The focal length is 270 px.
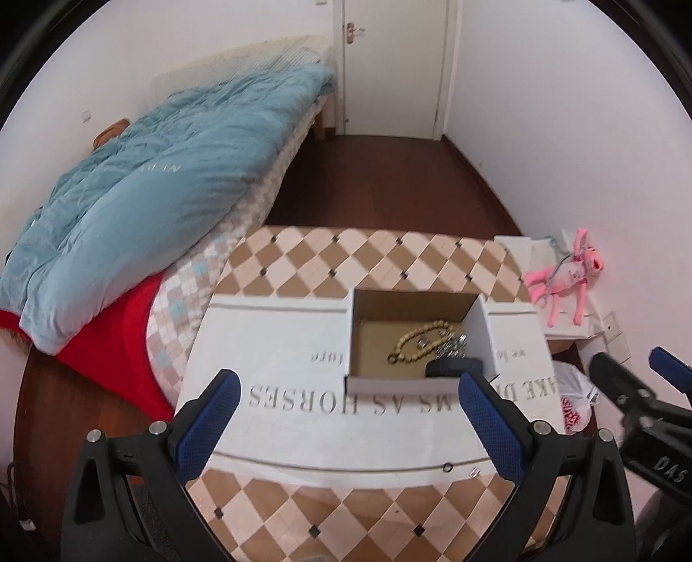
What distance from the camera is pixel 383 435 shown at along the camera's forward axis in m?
0.288

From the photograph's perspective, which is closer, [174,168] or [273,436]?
[273,436]

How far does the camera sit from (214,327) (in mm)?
376

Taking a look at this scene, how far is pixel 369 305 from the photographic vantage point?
36.0 centimetres

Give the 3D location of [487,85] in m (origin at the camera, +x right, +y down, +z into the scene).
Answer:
(0.859, -1.282, 1.082)

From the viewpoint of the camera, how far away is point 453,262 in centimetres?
46.1

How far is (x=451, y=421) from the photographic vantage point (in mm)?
293

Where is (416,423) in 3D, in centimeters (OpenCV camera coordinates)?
(8.5, 16.2, 29.4)

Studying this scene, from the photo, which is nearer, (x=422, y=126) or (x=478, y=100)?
(x=478, y=100)

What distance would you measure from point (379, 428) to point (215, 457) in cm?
21.4

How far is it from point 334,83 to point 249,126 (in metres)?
1.347

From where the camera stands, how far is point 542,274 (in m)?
0.744

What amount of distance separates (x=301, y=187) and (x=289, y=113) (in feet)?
2.262

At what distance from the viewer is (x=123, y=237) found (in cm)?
30.1

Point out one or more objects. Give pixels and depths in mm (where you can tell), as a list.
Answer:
- beaded bracelet [417,341]
- black case [452,368]: 287 mm
- dark ring [447,466]
- white printed cloth [277,346]: 361 mm

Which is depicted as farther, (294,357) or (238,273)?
(238,273)

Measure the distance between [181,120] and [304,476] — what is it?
1.432m

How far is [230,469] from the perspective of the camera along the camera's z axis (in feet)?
0.825
